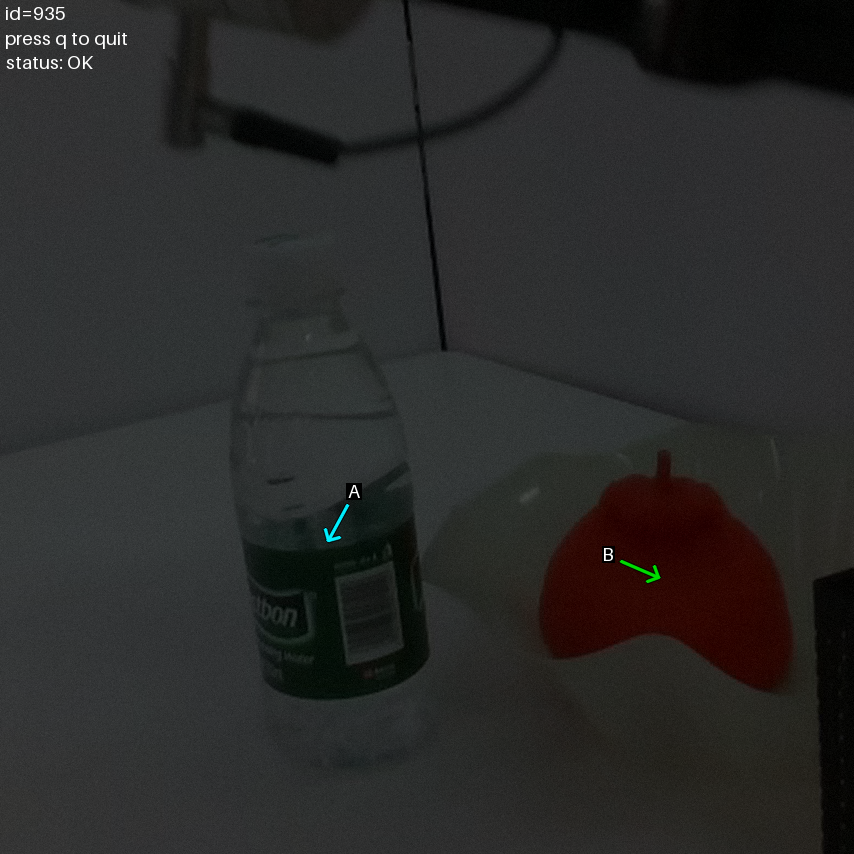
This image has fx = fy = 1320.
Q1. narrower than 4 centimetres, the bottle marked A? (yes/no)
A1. No.

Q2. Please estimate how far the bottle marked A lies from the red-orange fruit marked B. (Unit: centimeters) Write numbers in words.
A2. Twelve centimetres.

